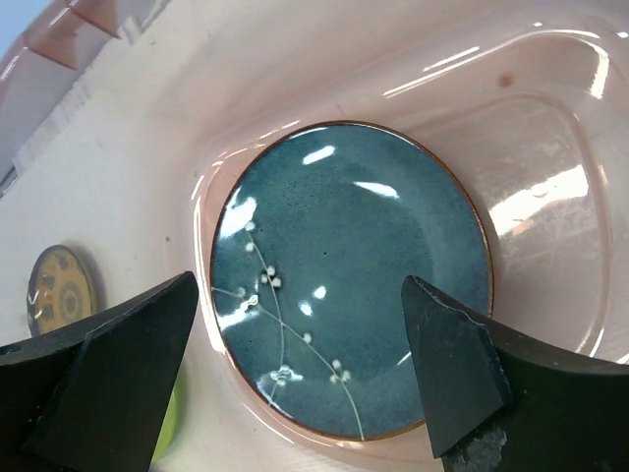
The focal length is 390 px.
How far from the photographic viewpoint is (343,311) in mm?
270

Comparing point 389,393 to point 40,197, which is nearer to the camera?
point 389,393

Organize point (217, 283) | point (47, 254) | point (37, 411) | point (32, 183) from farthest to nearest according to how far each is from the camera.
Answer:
1. point (32, 183)
2. point (47, 254)
3. point (217, 283)
4. point (37, 411)

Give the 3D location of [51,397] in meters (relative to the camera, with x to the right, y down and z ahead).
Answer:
(-0.046, 0.027, 0.067)

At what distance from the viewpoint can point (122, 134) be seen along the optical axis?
42.4 cm

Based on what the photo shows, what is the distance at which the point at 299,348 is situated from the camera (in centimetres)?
28.7

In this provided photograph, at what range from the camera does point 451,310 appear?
0.350 feet

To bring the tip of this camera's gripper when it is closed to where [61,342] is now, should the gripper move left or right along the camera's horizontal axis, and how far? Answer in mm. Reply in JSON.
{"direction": "left", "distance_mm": 48}

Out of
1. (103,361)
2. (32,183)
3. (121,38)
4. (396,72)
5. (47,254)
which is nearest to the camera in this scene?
(103,361)

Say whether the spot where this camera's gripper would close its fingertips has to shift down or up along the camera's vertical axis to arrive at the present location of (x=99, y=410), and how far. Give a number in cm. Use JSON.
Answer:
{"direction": "down", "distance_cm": 2.0}

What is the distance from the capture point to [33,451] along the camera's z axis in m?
0.067

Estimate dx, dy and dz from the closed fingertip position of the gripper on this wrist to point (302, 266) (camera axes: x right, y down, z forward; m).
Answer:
(-0.003, 0.002, 0.136)

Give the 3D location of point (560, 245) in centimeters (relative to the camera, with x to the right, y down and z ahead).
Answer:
(13.8, 0.2, 21.3)

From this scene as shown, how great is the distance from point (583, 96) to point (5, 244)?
0.717 m

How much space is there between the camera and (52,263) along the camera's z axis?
482 millimetres

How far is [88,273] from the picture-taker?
1.480 feet

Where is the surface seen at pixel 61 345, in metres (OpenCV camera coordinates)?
(-0.052, 0.021, 0.078)

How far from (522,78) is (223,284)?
0.828ft

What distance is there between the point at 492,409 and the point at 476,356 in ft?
0.039

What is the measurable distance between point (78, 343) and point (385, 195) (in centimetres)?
20.5

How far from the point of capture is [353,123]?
25.1 centimetres

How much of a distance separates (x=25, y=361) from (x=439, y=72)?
0.260 metres

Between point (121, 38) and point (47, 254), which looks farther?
point (47, 254)

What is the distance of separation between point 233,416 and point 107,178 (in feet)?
0.976

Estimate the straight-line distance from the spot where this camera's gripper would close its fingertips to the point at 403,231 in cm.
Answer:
11.9

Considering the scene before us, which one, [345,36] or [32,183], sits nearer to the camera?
[345,36]

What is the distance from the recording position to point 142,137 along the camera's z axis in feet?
1.329
